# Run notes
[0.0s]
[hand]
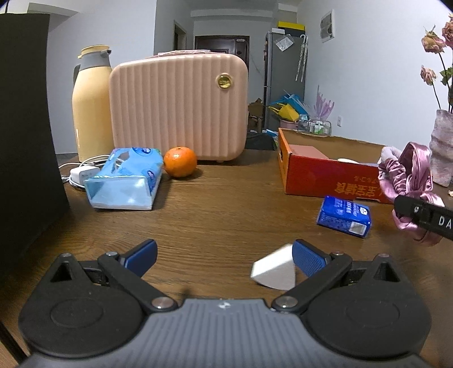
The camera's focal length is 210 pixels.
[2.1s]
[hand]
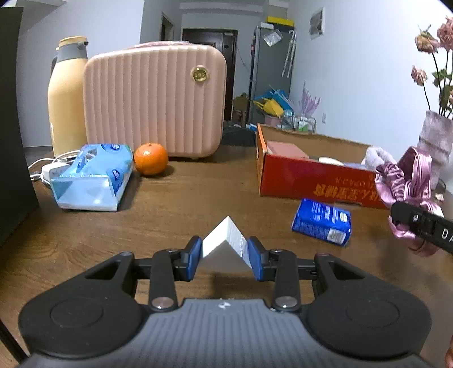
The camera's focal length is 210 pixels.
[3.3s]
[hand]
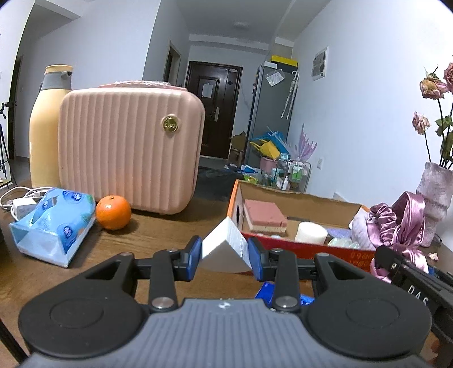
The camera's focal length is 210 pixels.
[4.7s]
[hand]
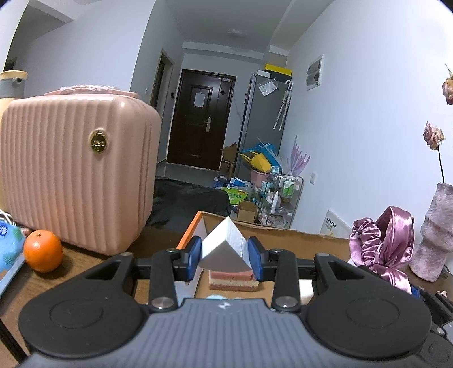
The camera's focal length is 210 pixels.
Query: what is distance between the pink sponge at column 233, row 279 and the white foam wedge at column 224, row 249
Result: about 17.1 centimeters
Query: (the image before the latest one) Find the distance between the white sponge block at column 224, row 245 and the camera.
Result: about 12.4 centimeters
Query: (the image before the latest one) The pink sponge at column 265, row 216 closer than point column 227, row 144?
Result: yes
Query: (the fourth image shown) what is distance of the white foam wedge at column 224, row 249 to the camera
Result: about 12.3 centimeters
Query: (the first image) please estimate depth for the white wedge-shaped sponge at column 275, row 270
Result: about 16.7 centimeters
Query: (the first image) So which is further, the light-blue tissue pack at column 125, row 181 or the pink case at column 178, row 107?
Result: the pink case
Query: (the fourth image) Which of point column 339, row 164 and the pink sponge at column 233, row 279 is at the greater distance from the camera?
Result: point column 339, row 164
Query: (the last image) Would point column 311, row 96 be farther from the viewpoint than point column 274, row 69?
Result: no
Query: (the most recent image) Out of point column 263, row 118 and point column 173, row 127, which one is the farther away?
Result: point column 173, row 127
